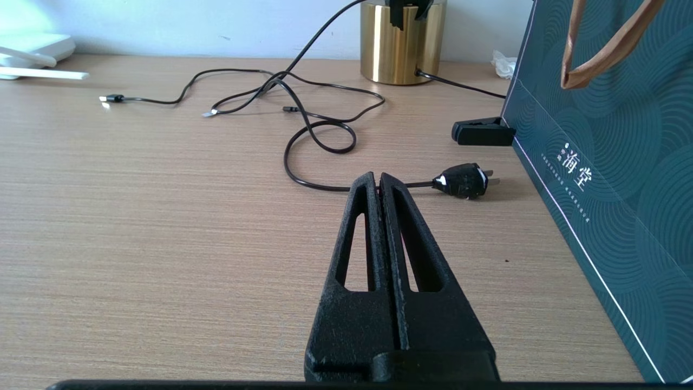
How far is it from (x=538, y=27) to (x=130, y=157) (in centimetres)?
42.9

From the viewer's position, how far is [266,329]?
0.218 m

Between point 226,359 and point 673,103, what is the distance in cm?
28.4

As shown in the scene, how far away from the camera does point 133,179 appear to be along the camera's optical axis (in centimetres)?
33.6

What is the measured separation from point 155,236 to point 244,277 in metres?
0.091

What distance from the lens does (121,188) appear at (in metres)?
0.326

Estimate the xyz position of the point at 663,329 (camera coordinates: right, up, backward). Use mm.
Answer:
(167, -69, -181)

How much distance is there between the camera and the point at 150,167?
13.80 inches

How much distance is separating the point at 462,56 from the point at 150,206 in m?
0.515

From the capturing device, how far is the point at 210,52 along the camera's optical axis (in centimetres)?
59.6

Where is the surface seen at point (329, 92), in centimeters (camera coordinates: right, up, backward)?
(-2.3, 14.7, -48.7)

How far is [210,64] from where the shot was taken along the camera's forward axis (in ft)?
1.874

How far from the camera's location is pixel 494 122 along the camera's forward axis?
38.6cm

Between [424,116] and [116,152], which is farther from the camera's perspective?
[424,116]

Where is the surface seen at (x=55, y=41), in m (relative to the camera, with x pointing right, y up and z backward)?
(-0.474, 0.255, -0.565)

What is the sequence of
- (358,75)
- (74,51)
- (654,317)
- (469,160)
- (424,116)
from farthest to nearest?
(74,51), (358,75), (424,116), (469,160), (654,317)

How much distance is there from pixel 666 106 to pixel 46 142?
54.8cm

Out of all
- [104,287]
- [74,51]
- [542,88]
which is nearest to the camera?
[104,287]

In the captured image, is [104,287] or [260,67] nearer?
[104,287]

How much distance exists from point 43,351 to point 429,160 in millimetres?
333

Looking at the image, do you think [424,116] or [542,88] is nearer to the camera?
[542,88]

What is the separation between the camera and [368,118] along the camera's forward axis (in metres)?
0.428

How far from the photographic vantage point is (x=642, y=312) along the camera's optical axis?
0.195m
